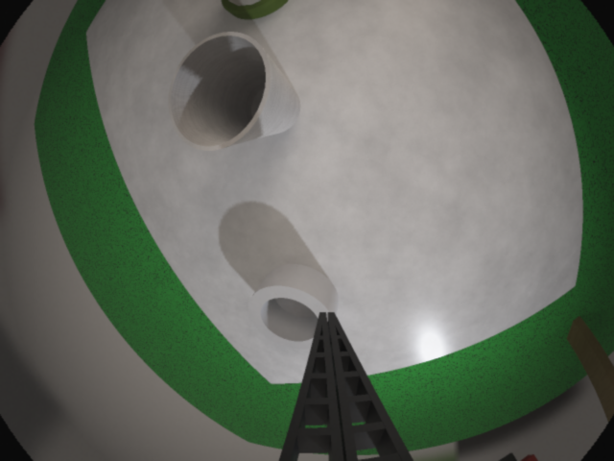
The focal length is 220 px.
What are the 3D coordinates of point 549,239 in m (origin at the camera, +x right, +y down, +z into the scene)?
(0.337, 0.013, 0.176)

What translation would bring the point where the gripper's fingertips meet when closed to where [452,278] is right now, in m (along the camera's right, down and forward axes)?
(0.170, -0.002, 0.093)

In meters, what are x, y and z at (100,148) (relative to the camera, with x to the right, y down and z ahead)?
(-1.778, -0.706, 1.229)

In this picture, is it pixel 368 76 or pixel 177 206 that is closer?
pixel 368 76

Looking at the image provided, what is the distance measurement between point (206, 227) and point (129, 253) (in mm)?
1947

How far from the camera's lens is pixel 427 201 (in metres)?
0.212

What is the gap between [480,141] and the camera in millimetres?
172

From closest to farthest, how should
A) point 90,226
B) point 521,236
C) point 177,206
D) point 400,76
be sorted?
point 400,76
point 521,236
point 177,206
point 90,226

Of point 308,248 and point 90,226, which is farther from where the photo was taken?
point 90,226

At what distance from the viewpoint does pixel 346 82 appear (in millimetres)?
186

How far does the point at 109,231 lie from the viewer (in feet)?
5.133

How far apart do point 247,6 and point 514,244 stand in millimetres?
428

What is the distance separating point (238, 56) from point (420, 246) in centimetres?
25.9

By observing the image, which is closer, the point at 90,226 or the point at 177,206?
the point at 177,206

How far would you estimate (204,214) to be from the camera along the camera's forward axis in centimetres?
28.5

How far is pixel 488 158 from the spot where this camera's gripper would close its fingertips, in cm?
23.2

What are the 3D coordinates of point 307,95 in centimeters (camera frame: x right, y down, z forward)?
(0.0, -13.9, 20.0)

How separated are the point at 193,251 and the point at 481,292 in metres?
0.429

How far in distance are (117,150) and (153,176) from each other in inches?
5.01

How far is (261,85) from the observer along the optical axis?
0.195 metres

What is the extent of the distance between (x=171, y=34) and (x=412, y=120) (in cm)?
35.1

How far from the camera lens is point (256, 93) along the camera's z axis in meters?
0.205

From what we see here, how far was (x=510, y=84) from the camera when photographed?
132 mm

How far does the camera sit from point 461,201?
0.201 metres

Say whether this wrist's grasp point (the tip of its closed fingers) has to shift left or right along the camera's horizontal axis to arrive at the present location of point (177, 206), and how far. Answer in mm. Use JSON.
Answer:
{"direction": "left", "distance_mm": 208}

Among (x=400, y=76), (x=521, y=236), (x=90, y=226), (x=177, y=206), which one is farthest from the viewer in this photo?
(x=90, y=226)
